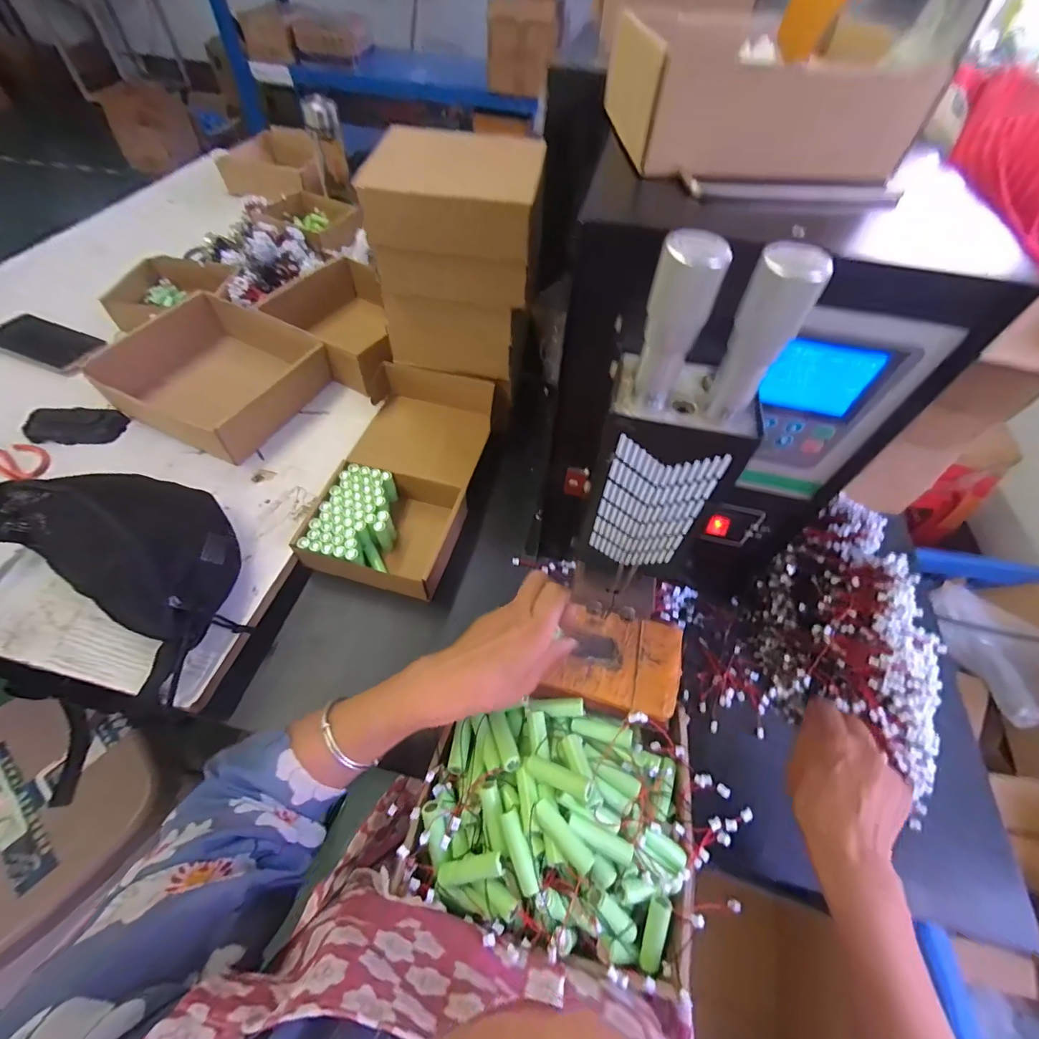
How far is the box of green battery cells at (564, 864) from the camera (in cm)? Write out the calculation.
Endpoints: (396, 853), (695, 853)
Real size ≈ 22.3 cm
Apparent size = 695 − 396 = 299 px
Focal length ≈ 440 px
Depth = focal length × real size ÷ apparent size = 440 × 22.3 ÷ 299 = 32.8 cm
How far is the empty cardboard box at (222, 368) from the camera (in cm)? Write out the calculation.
Endpoints: (84, 367), (331, 379)
Real size ≈ 33.5 cm
Apparent size = √((331 − 84)² + (379 − 367)²) = 247 px
Depth = focal length × real size ÷ apparent size = 440 × 33.5 ÷ 247 = 59.7 cm
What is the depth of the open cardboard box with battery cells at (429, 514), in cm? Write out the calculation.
Endpoints: (432, 371), (361, 584)
Real size ≈ 27.3 cm
Apparent size = √((432 − 361)² + (584 − 371)²) = 225 px
Depth = focal length × real size ÷ apparent size = 440 × 27.3 ÷ 225 = 53.4 cm
